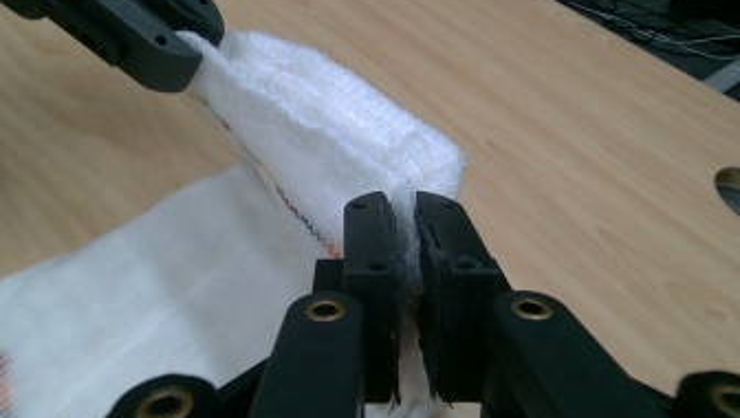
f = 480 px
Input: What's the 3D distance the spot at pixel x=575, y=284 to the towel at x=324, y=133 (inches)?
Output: 6.6in
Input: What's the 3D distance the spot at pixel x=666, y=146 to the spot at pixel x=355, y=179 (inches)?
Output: 10.8in
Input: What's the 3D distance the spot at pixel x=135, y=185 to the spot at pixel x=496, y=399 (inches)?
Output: 8.2in
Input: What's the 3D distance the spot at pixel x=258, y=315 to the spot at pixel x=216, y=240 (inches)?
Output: 1.7in
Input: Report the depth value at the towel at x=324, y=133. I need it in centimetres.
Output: 10.6cm
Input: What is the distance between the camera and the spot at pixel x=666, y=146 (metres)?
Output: 0.298m
